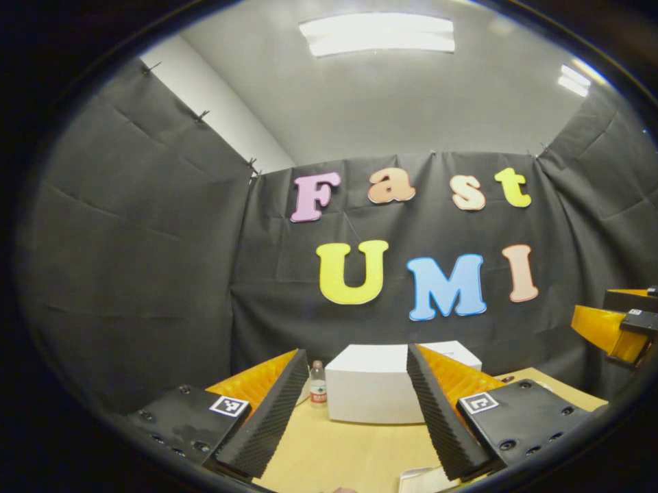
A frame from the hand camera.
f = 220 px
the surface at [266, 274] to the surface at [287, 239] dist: 0.8 feet
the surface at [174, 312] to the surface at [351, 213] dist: 3.6 feet
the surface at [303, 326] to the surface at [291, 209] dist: 2.6 feet
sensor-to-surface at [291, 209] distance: 4.4 feet
